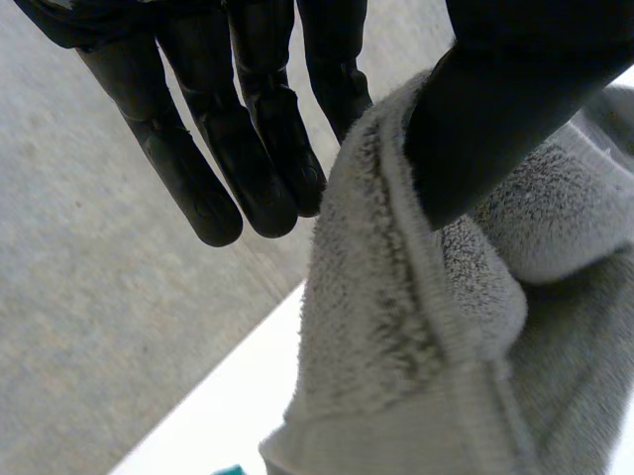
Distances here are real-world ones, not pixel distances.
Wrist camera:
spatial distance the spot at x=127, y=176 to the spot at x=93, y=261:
12.8 centimetres
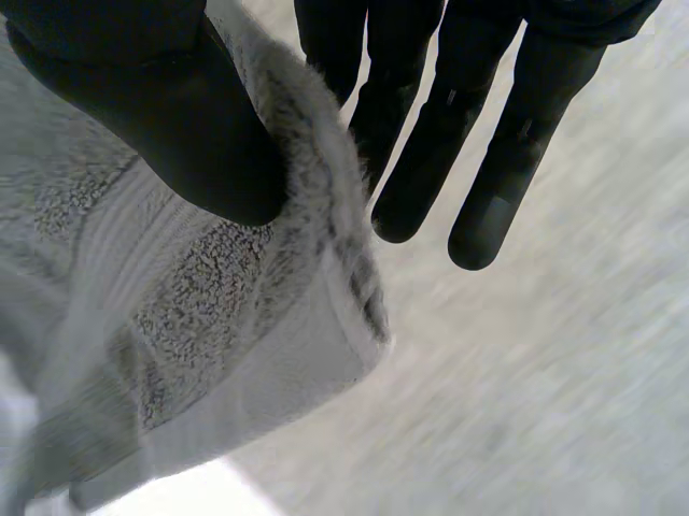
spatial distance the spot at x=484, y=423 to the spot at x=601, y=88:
44.3 centimetres
